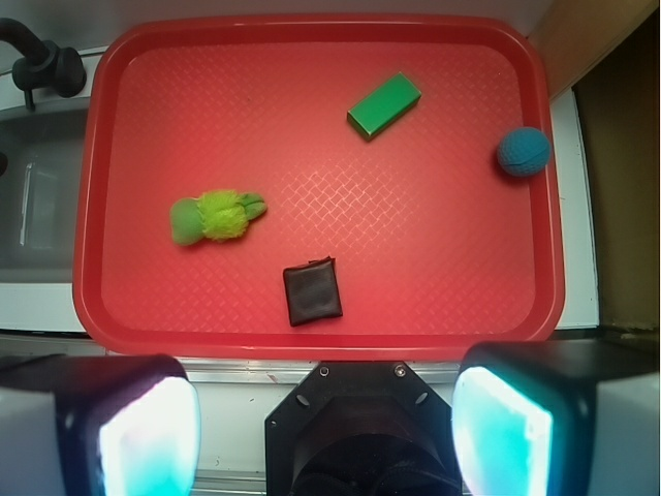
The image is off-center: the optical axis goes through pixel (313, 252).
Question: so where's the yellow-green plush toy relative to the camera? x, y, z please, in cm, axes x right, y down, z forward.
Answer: (-8.3, -2.9, 28.4)

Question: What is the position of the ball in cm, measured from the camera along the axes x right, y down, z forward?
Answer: (17.3, -8.3, 27.0)

